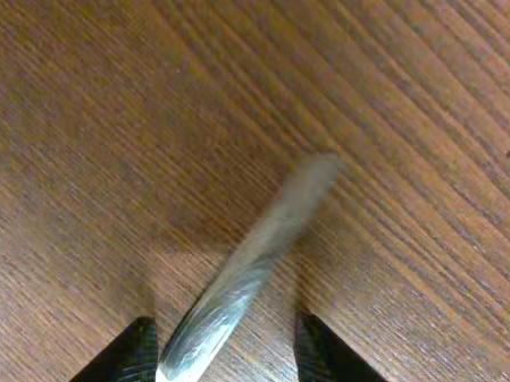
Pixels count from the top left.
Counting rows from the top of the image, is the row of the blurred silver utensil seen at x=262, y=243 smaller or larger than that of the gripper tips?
Smaller.
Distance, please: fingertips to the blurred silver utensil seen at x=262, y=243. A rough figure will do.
3 centimeters.
